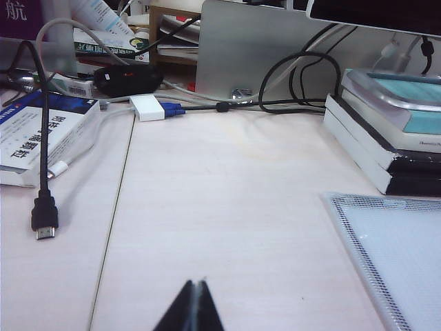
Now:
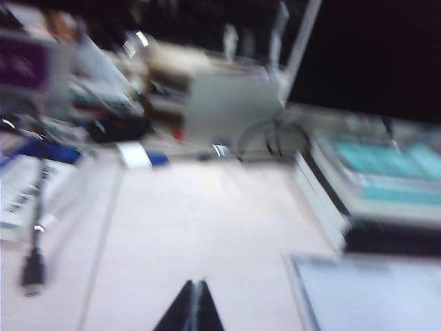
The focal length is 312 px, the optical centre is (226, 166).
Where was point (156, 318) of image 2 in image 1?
[186, 259]
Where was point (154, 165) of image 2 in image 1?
[169, 117]
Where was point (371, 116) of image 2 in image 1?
[415, 34]
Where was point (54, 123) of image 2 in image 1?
[59, 77]
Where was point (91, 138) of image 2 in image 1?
[101, 92]
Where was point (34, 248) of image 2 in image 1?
[44, 191]
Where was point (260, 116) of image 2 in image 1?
[282, 59]
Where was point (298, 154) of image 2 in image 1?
[327, 97]
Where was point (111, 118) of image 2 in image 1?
[119, 70]
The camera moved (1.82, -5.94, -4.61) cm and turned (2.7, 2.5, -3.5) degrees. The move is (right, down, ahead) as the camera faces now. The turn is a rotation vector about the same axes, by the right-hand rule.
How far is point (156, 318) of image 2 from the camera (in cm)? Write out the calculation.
Same point in image 1: (186, 259)
Lens distortion: small
With the camera's turn undone = (186, 259) rotated by (-2.7, -2.5, 3.5) degrees = (165, 273)
Shift in y = 273 − 318 = -45 px
Pixels from centre = 273 − 166 = 107 px
Depth = (focal length × move down − pixels from centre × move ahead) ÷ shift = (312 × (-5.94) − 107 × (-4.61)) ÷ (-45) = (-1853.28 − (-493.27)) ÷ (-45) = -1360.01 ÷ (-45) = 30.2 cm
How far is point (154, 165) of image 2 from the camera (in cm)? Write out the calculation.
Same point in image 1: (169, 117)
Lens distortion: small
With the camera's turn undone = (169, 117) rotated by (-2.7, -2.5, 3.5) degrees = (158, 128)
Shift in y = 128 − 165 = -37 px
Pixels from centre = 128 − 166 = -38 px
Depth = (focal length × move down − pixels from centre × move ahead) ÷ shift = (312 × (-5.94) − (-38) × (-4.61)) ÷ (-37) = (-1853.28 − 175.18) ÷ (-37) = -2028.46 ÷ (-37) = 54.8 cm
